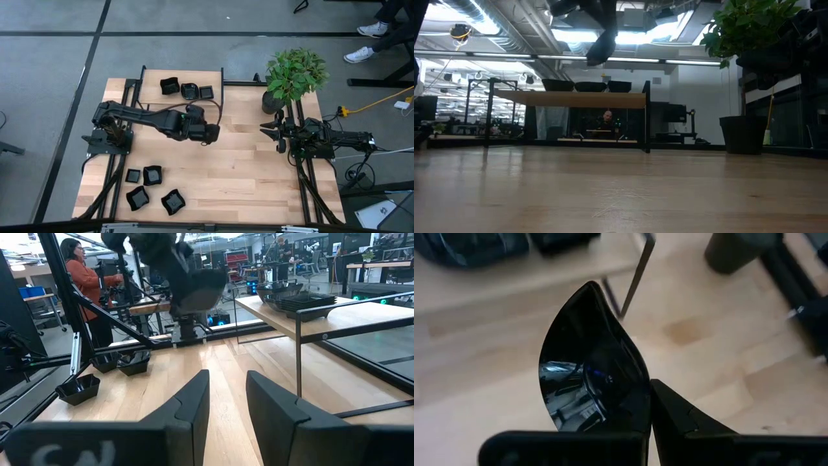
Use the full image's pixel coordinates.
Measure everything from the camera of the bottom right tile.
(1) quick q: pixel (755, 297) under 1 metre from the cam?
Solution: yes
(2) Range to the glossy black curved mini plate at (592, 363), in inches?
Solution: The camera is 4.4 inches from the glossy black curved mini plate at (592, 363).
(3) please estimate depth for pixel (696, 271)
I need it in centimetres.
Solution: It's 44.3 centimetres away.
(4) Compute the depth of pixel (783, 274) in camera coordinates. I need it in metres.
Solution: Its depth is about 0.466 metres.
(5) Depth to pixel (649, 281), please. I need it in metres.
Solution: Depth: 0.411 metres.
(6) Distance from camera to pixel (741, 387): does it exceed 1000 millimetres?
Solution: no
